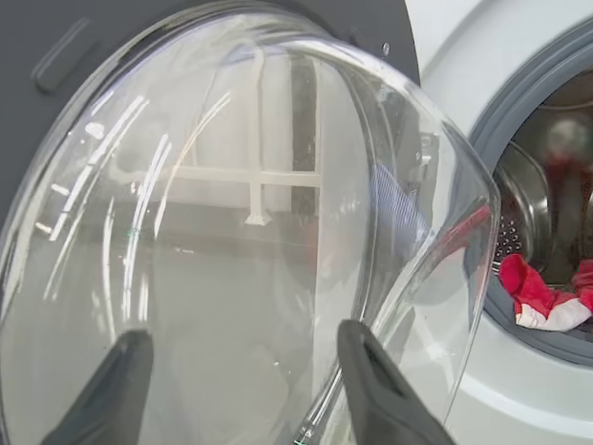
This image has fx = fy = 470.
**Question:** What is the depth value of pixel 585,113, in cm?
**Answer:** Around 67.1 cm.

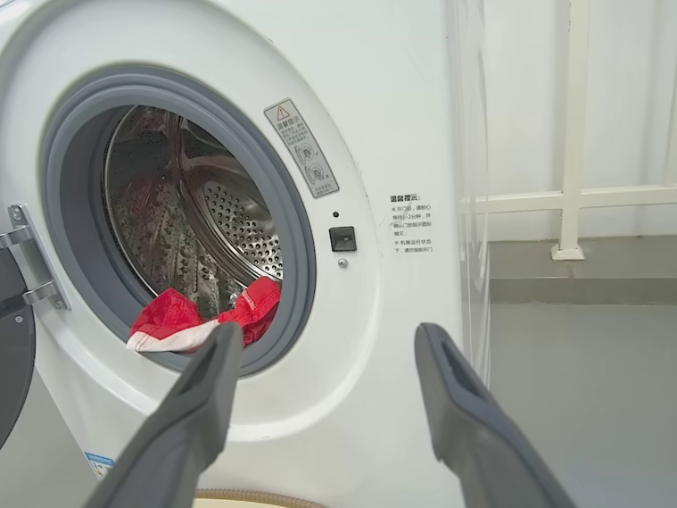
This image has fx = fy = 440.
**Question:** What is the depth value of pixel 113,423, in cm?
**Answer:** Around 56.0 cm.

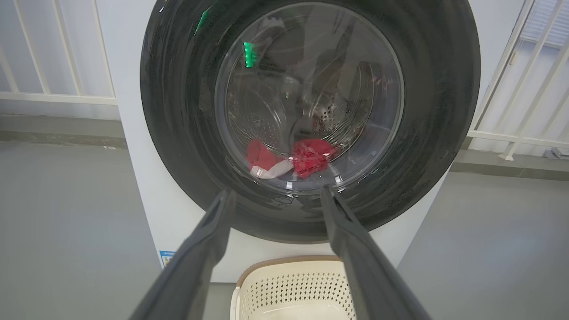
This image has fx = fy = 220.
**Question:** What is the depth value of pixel 469,258, in cm?
**Answer:** Around 67.9 cm.

